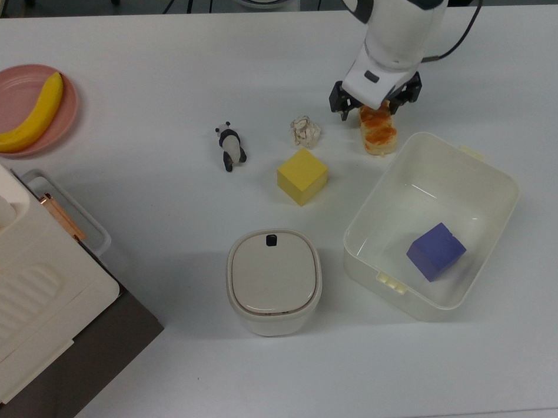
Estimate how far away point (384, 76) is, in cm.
74.1
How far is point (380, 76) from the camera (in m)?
0.742
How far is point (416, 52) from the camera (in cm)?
69.9
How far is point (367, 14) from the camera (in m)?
0.694
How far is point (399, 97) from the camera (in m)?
0.893
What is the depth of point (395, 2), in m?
0.628
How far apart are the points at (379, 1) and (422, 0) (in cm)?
6.2
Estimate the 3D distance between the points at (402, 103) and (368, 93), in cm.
18.9
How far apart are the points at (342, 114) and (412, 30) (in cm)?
29.5
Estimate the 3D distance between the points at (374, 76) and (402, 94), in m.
0.183
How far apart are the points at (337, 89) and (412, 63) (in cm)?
16.3
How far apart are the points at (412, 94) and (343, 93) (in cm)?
12.8
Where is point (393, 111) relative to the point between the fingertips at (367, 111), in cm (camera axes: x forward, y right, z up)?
-0.4, 4.6, -0.1
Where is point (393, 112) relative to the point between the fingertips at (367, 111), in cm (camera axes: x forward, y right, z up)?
-0.4, 4.6, -0.2
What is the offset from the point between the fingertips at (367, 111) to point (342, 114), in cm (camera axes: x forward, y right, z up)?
-2.1, -4.7, -0.9
